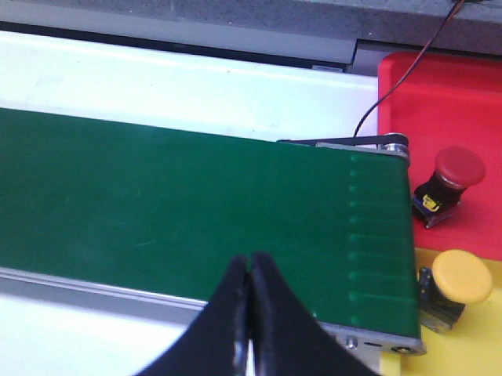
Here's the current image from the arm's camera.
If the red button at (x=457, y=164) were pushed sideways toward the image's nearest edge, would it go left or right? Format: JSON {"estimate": "right"}
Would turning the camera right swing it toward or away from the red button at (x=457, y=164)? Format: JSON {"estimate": "toward"}
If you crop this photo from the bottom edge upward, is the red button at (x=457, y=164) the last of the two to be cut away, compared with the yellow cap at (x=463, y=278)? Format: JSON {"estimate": "yes"}
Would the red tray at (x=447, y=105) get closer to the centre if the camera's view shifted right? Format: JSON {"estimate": "yes"}
